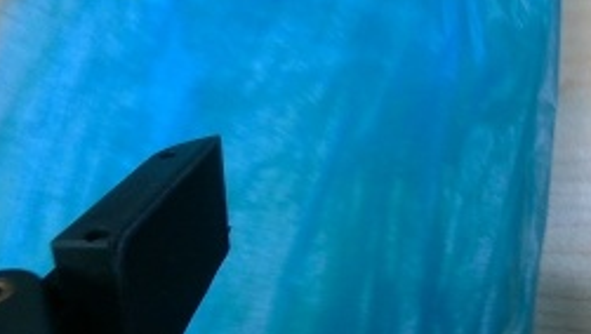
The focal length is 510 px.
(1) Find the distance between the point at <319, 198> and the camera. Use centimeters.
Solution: About 13.9 cm from the camera.
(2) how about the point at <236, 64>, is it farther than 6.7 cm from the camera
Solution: Yes.
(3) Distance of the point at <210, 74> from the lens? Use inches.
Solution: Depth: 6.6 in.
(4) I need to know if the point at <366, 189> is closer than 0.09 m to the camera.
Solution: No.
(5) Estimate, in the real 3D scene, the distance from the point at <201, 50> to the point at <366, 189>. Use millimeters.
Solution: 76 mm or so.
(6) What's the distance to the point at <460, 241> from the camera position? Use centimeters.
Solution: I'd say 12.2 cm.
